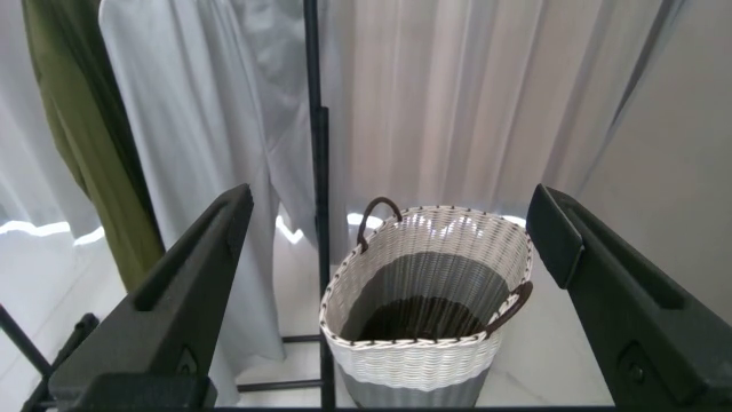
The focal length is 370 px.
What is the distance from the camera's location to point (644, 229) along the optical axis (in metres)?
1.068

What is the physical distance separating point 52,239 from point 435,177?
1.520 m

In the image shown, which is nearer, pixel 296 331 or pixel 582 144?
pixel 296 331

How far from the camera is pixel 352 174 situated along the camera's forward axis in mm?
1527

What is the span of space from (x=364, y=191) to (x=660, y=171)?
1.011m

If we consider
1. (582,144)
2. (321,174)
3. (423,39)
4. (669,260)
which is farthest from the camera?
(582,144)

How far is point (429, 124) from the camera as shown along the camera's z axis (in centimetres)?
143.9

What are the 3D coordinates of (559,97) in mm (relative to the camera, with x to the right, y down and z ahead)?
(772, -425, 1449)

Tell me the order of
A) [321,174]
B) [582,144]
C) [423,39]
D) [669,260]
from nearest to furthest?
[321,174] → [669,260] → [423,39] → [582,144]

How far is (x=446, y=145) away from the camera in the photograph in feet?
4.923

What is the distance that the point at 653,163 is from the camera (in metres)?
1.071

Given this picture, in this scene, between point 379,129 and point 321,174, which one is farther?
point 379,129

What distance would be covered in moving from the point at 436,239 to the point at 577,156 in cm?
99.7

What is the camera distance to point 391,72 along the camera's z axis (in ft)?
4.318

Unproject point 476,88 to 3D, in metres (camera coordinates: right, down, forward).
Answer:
(0.421, -0.440, 1.388)

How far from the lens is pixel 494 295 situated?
0.955m

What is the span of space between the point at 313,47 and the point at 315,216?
0.332m

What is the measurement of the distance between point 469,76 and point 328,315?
105.9 cm

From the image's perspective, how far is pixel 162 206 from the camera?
0.517 m

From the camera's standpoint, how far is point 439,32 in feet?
4.133

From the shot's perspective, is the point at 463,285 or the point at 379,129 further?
the point at 379,129

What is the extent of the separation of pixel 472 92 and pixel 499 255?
2.364ft

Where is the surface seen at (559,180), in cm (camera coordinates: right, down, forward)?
(88.7, -11.5, 166.8)
